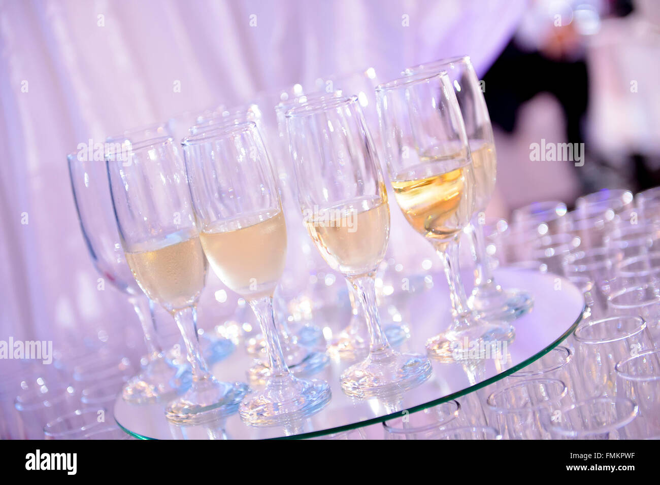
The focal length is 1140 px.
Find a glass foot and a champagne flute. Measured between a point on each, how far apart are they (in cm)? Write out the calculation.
Glass foot: pixel (385, 374), depth ≈ 75.5 cm
Champagne flute: pixel (248, 253), depth ≈ 74.5 cm
Difference across the image ≈ 12.1 cm
Depth difference = 75.5 - 74.5 = 1.0 cm
Straight-line distance = √(difference across the image² + depth difference²) = √(12.1² + 1.0²) = 12.1 cm
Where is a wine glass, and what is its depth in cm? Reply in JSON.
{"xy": [350, 226], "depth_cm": 73.5}
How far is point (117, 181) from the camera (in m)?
0.792
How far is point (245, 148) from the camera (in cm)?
74.4
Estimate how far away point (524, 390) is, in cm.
71.1
